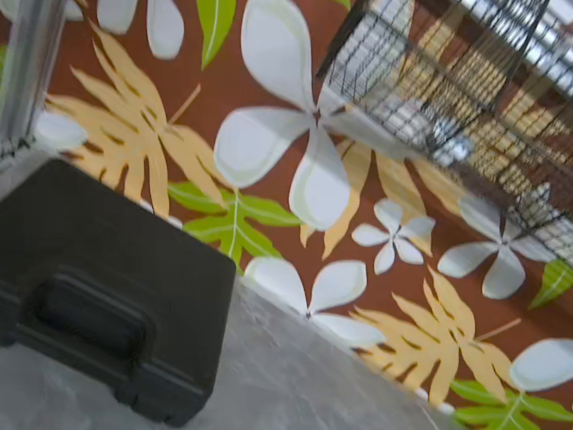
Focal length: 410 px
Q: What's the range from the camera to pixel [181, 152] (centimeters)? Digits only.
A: 53.6
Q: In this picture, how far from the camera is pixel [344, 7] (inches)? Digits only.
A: 17.9
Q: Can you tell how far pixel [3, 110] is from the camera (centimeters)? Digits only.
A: 49.4
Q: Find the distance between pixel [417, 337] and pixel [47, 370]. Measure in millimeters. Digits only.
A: 496
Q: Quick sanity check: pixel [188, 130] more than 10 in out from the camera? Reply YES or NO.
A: YES
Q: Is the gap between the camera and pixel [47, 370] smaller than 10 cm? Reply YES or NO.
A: NO
